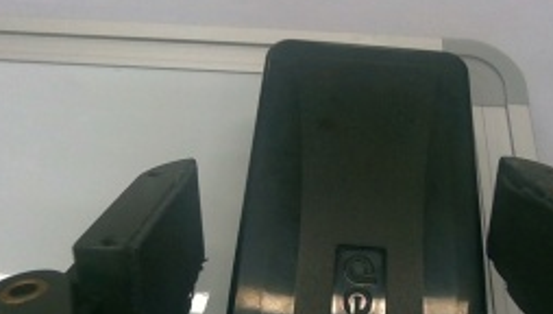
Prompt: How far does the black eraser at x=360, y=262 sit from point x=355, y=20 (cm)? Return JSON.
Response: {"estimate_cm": 11.0}

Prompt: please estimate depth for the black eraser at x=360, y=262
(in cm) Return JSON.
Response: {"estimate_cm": 9.2}

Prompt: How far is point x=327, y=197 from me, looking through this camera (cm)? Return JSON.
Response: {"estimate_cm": 9.9}

